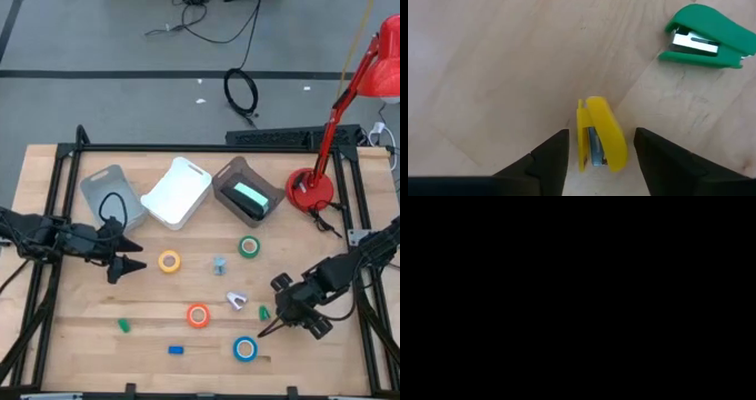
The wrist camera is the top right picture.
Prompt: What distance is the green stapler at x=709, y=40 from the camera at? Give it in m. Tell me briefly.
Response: Estimated at 0.091 m.

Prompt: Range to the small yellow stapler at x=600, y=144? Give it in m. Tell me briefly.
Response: The depth is 0.099 m.

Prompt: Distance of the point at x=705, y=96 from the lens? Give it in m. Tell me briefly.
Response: I'd estimate 0.105 m.

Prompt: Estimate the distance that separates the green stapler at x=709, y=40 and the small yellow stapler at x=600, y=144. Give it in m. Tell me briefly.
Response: My estimate is 0.072 m.

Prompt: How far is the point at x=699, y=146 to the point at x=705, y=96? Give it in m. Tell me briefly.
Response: I'd say 0.028 m.

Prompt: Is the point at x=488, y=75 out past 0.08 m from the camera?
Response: Yes.

